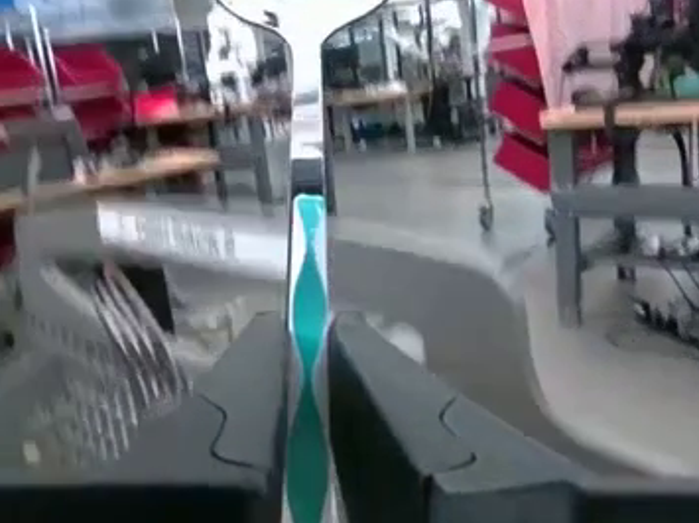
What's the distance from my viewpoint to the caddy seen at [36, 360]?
0.28 m

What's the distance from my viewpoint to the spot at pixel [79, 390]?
0.28 m

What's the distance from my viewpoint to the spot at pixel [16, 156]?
2.78 m

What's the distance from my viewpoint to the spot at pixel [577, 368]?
2.27 m

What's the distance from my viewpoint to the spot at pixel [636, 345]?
2.41 m

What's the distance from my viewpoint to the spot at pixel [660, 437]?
1.87 m

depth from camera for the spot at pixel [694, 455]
1.78 m

